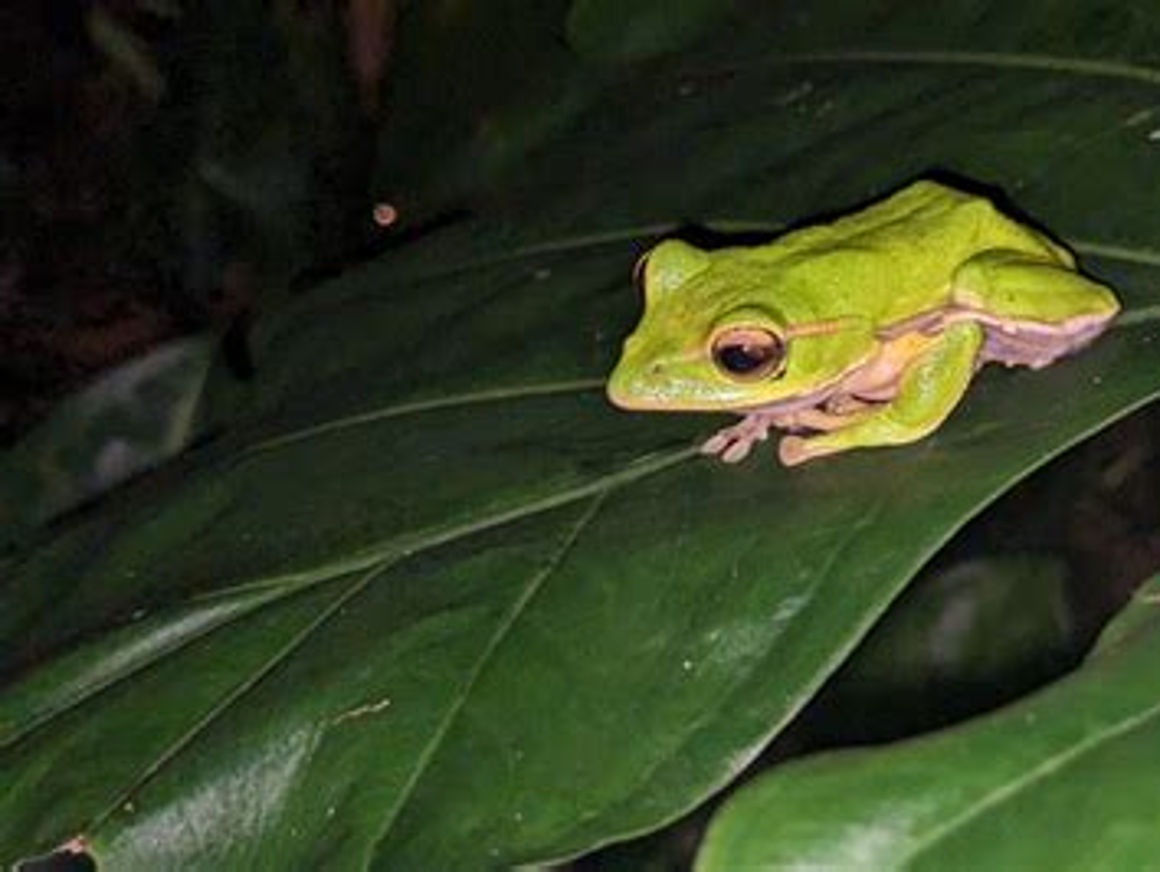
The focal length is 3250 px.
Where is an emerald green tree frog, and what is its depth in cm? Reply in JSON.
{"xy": [853, 326], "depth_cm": 33.3}
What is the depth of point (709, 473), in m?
0.289
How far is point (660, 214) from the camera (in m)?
0.331
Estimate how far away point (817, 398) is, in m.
0.334
